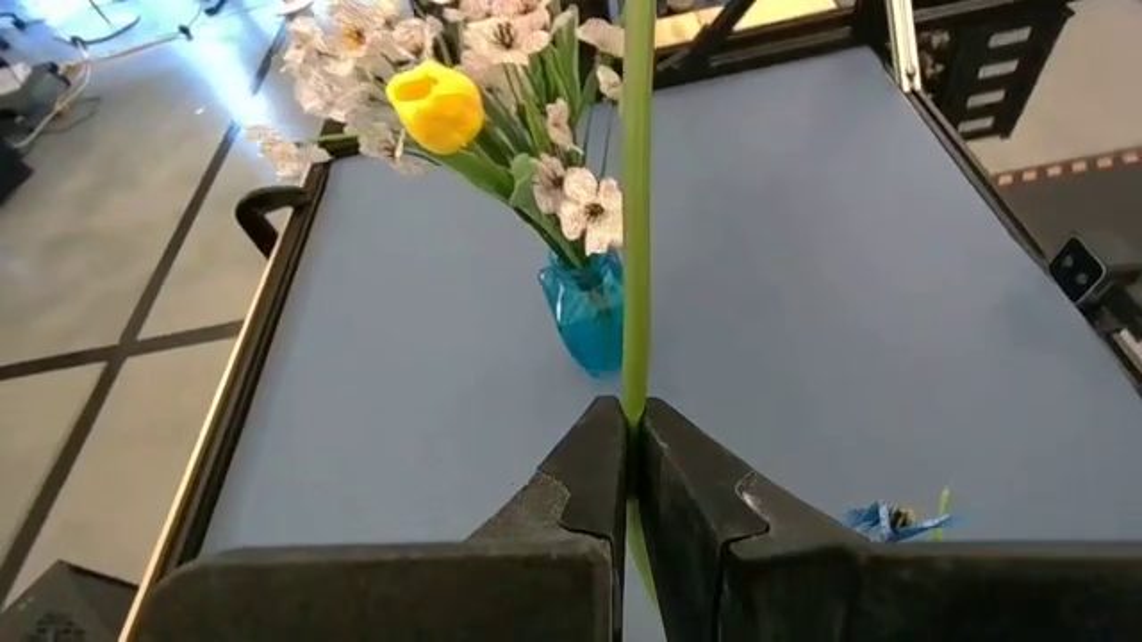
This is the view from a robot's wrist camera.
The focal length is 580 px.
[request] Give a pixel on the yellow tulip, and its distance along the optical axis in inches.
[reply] (438, 107), 9 inches
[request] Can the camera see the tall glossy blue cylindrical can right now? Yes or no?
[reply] no
